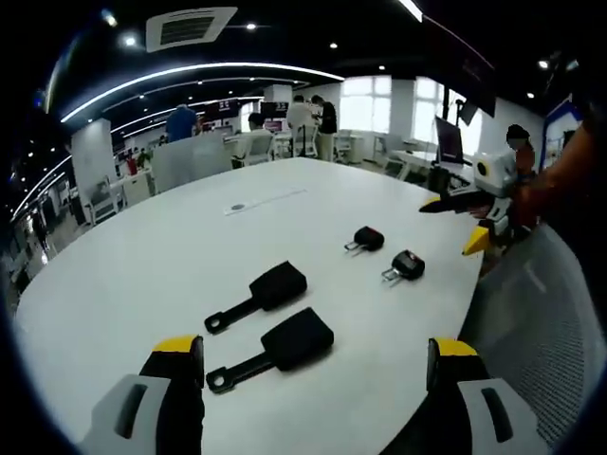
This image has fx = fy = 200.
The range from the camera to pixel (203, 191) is 0.66 m.
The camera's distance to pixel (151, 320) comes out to 0.21 m.
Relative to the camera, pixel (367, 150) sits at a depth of 4.44 m.
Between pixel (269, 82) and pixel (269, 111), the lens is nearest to pixel (269, 111).
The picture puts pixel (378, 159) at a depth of 4.24 m.
